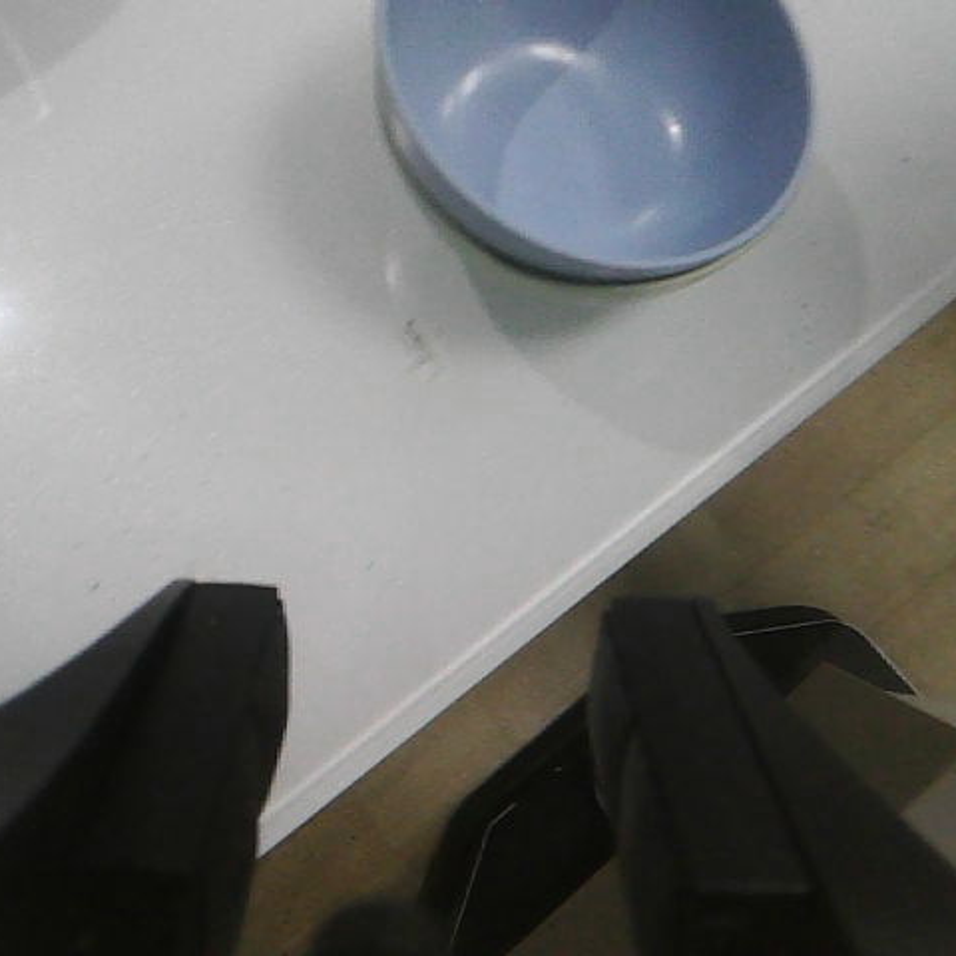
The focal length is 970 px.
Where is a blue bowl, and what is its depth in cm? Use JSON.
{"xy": [612, 140], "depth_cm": 34.5}
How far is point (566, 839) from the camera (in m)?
0.91
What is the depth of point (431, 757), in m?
1.07
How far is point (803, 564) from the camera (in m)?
1.15
